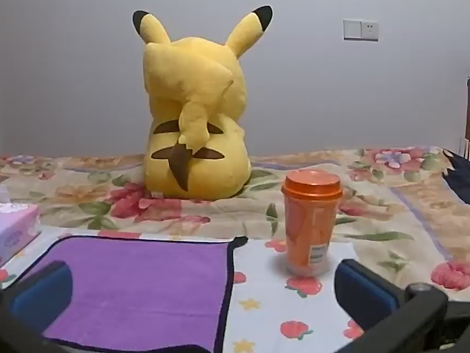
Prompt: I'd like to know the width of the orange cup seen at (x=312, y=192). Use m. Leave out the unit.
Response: 0.065

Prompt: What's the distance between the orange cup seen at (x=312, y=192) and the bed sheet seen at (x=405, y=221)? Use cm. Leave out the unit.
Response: 34.5

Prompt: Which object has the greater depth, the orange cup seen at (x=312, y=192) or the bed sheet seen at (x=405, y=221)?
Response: bed sheet

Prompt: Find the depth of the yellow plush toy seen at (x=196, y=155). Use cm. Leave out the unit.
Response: 83.1

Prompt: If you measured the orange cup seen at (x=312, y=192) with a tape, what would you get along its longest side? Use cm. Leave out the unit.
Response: 14.4

